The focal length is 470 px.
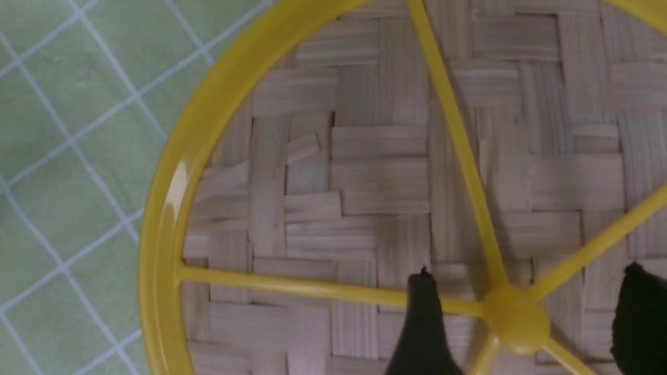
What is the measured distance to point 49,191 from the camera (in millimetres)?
238

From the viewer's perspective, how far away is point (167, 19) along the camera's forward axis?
0.790 ft

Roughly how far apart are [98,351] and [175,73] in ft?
0.47

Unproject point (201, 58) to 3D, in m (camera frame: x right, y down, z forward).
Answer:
(-0.071, -0.069, 0.238)

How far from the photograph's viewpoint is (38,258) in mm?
239

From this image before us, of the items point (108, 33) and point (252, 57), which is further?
point (108, 33)

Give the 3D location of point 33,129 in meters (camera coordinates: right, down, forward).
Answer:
(-0.156, -0.033, 0.239)

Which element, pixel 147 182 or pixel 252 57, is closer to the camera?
pixel 252 57

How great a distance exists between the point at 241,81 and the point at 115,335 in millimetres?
145

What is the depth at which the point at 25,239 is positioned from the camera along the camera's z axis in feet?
0.79

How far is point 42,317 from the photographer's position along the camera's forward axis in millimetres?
239

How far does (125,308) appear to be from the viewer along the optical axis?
23.8 centimetres

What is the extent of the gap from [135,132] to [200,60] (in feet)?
0.16

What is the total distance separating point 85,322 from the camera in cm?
23.9

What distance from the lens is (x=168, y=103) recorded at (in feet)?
0.78

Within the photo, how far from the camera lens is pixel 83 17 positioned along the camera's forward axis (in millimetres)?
247

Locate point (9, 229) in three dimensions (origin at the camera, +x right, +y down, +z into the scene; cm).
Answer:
(-16.9, 1.7, 23.9)

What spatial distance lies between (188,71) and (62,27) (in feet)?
0.24

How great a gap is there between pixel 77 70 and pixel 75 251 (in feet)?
0.30

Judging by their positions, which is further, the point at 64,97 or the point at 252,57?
the point at 64,97

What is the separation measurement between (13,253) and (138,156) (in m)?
0.08
